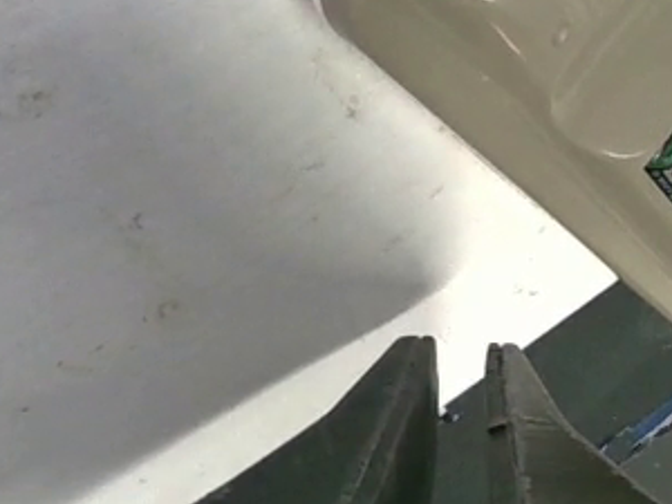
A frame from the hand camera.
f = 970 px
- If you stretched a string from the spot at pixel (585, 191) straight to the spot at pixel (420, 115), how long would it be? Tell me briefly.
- Somewhere around 2.7 cm.
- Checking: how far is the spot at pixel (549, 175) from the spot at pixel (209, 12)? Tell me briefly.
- ~5.3 cm
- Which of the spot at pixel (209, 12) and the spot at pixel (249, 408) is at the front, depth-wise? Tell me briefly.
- The spot at pixel (209, 12), I think.
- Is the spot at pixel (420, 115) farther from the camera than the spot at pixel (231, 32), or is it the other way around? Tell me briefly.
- The more distant is the spot at pixel (420, 115).
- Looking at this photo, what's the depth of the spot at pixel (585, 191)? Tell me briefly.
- Around 14.0 cm.
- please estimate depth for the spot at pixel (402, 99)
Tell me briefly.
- It's roughly 13.6 cm from the lens.
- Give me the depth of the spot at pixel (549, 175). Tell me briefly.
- I'd estimate 13.7 cm.
